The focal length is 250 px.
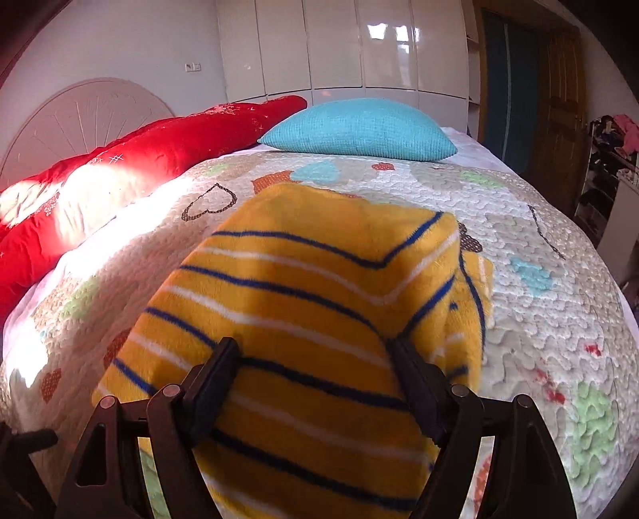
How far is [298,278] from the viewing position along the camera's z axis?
13.7 centimetres

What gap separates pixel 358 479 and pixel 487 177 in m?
0.495

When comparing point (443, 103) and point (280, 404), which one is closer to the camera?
point (280, 404)

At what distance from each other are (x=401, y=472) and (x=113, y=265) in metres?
0.406

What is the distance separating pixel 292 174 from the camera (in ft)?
1.394

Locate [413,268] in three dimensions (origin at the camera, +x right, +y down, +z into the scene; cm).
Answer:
(5.9, -0.4, 14.0)

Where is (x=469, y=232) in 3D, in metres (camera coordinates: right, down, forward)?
(0.185, -0.052, 0.252)

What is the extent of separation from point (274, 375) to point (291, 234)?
0.329 feet

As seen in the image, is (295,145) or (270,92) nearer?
(295,145)

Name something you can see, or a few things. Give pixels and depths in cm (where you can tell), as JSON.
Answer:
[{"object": "turquoise knit pillow", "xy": [360, 128], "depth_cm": 43.8}, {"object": "long red cushion", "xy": [160, 148], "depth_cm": 47.0}, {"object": "white headboard", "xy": [80, 116]}]

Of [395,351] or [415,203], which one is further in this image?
[415,203]

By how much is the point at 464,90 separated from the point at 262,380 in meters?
2.225

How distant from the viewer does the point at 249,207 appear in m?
0.211

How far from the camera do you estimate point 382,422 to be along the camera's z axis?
8.3 cm

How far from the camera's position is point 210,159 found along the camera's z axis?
0.612m

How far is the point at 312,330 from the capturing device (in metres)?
0.113

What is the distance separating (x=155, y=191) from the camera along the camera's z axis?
488 millimetres

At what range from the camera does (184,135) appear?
0.526 meters
